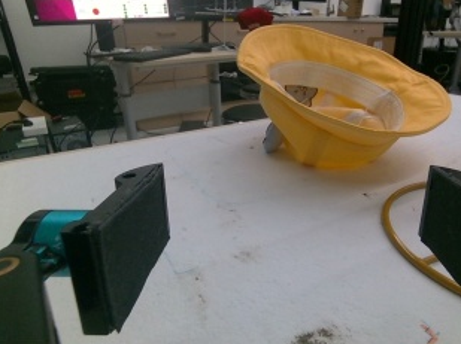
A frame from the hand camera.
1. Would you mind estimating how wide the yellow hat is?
About 154 millimetres, judging by the image.
